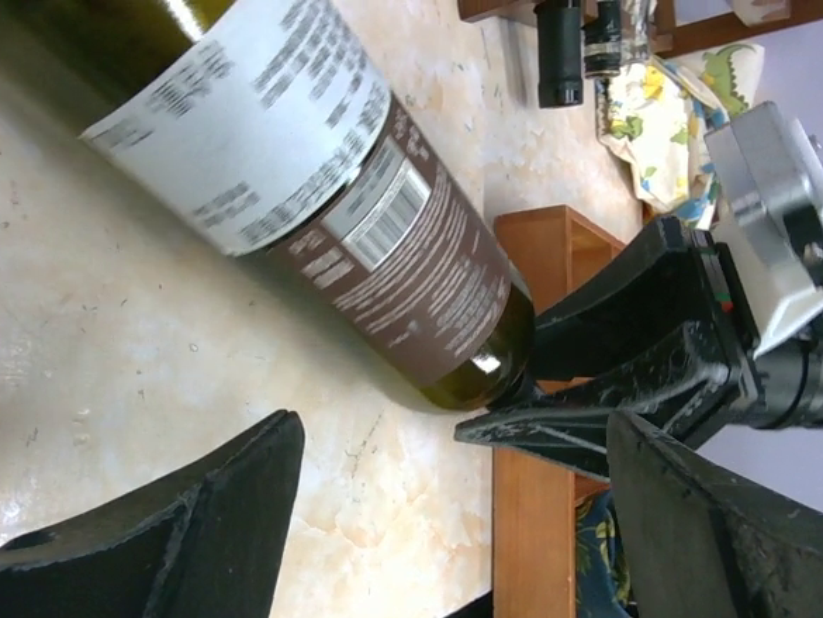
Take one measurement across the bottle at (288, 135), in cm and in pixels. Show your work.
True size ≈ 6.7 cm
Opposite edges: (205, 237), (362, 48)
Apparent size = √((362 - 205)² + (237 - 48)²) = 246 px
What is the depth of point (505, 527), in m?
0.361
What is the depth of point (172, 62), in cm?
13.1
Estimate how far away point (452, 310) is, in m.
0.209
